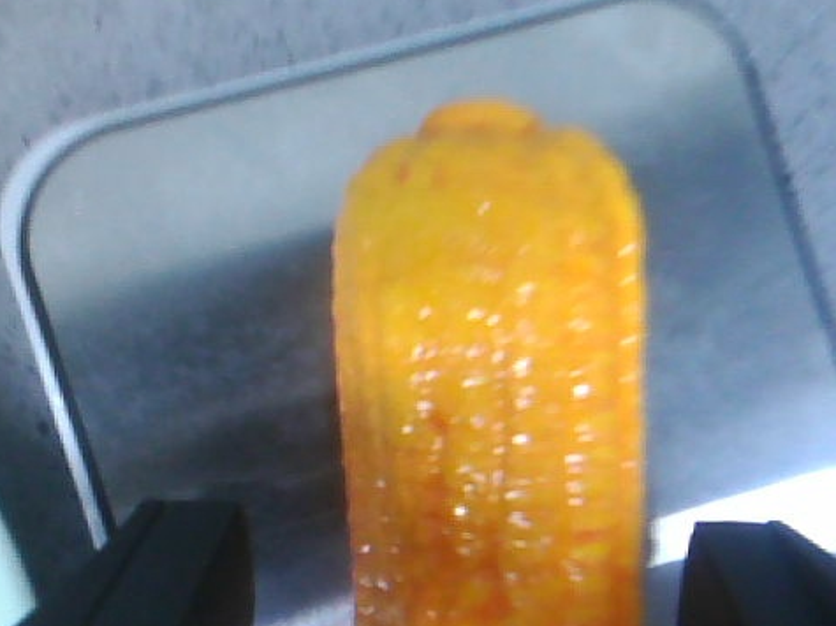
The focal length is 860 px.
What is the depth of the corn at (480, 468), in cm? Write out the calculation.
Physical span ≈ 4.2 cm
Edge pixels: (345, 468), (639, 468)
Span in the image = 639 - 345 = 294 px
Distance from the camera = focal length × physical span / span in the image = 860 × 4.2 / 294 = 12.3 cm
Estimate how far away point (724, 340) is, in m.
0.176
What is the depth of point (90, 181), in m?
0.163
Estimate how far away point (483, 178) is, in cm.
11.9
